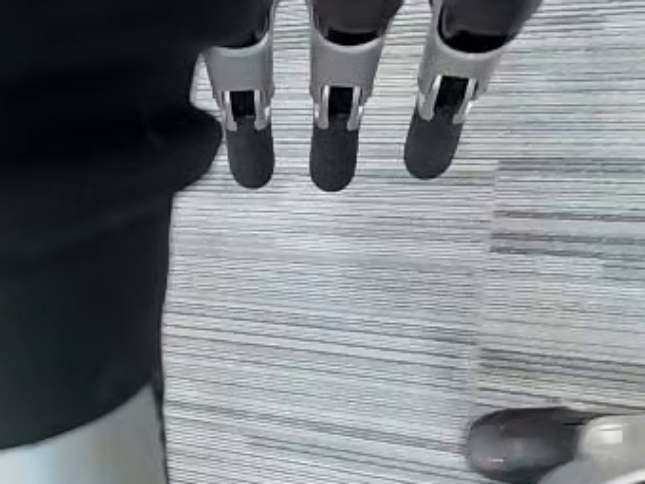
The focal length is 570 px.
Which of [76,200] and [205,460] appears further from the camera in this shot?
[205,460]

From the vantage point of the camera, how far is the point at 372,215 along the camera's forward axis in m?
0.56

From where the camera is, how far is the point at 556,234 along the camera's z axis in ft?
1.71

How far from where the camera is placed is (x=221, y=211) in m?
0.59

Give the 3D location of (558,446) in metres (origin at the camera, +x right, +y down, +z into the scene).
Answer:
(0.183, 0.160, 0.447)

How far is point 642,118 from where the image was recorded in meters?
0.54

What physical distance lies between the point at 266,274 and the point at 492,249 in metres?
0.21

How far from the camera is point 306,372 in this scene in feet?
1.71

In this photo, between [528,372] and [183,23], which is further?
[528,372]

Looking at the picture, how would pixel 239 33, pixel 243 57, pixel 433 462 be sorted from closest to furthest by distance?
1. pixel 239 33
2. pixel 243 57
3. pixel 433 462

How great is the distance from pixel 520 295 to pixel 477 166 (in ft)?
0.41

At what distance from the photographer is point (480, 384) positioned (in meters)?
0.49

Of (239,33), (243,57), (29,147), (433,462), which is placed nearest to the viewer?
(29,147)

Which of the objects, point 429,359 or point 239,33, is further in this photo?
point 429,359

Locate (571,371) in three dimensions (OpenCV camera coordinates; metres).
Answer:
(0.206, 0.108, 0.484)

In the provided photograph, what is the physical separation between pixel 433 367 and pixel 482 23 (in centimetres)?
42.0

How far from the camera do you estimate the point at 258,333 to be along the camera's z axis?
1.768ft

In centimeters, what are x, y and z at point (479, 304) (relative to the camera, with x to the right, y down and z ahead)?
(13.7, 5.6, 51.4)

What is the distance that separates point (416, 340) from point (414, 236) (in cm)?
9.8

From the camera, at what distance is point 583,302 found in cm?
50.0

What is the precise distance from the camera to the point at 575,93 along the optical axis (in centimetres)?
55.5

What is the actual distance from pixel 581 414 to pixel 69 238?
498 millimetres

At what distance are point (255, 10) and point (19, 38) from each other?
3.0 cm
